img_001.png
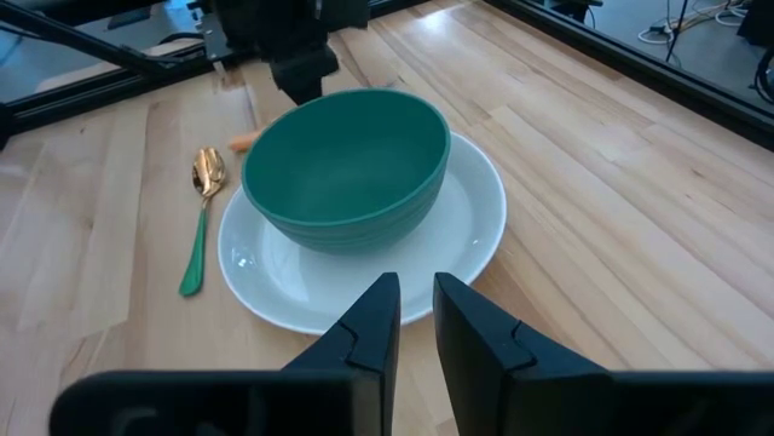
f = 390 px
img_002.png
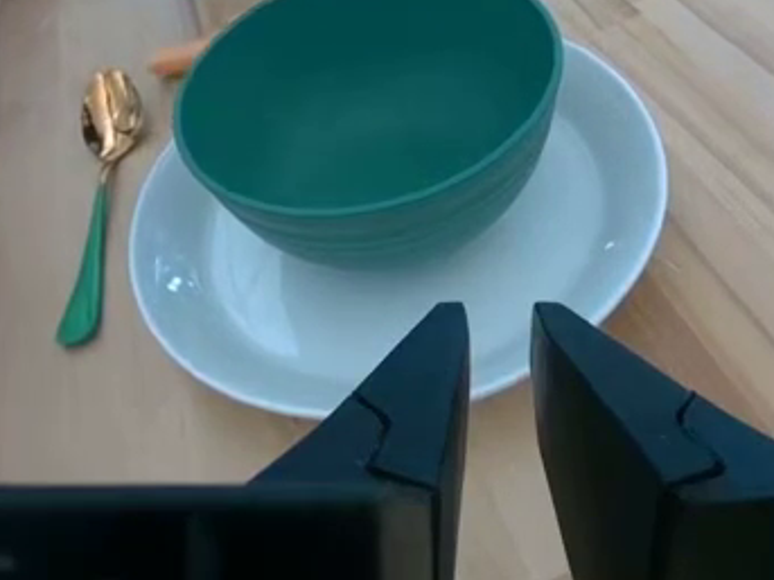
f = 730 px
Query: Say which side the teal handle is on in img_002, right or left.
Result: left
